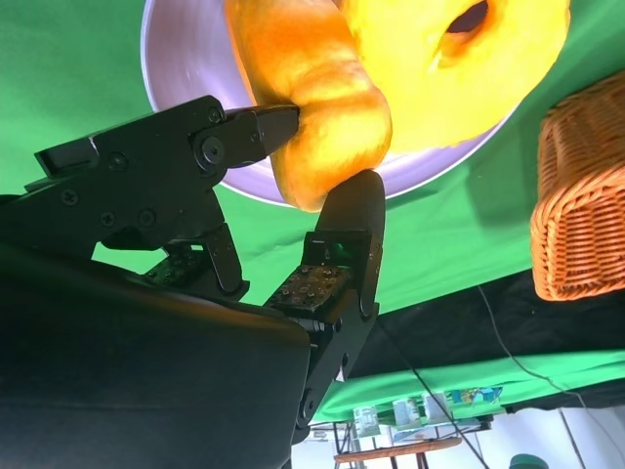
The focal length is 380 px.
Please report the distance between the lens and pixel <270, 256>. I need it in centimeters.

36.4 centimeters

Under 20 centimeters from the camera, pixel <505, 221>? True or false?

false

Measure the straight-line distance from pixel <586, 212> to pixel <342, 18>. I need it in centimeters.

30.8 centimeters

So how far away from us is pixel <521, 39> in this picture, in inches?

6.3 inches

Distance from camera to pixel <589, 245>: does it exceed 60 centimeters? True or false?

false

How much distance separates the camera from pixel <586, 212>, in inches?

13.2 inches

